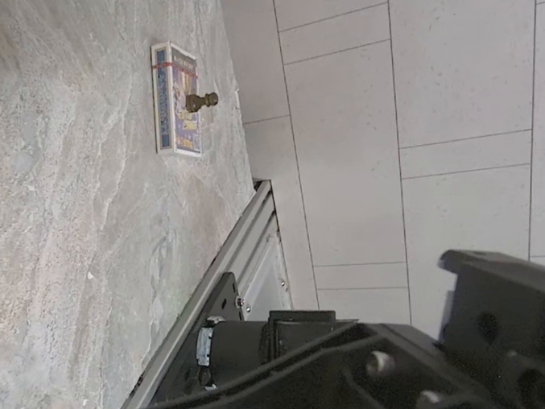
<question>Looking at this photo, what's the depth of the card box seen at (177, 97)? In millimetres, please. No need to be exact. Just the number.</question>
<answer>476</answer>
<question>Can you tell me whether the spot at pixel (410, 154) or the spot at pixel (103, 267) is closer to the camera?</question>
<answer>spot at pixel (103, 267)</answer>
<question>Depth comparison between the spot at pixel (5, 262) and the spot at pixel (544, 130): which is farther?</question>
<answer>spot at pixel (544, 130)</answer>
<question>Depth reading at the spot at pixel (162, 35)? In millimetres, please. No need to be exact. Just the number.</question>
<answer>499</answer>
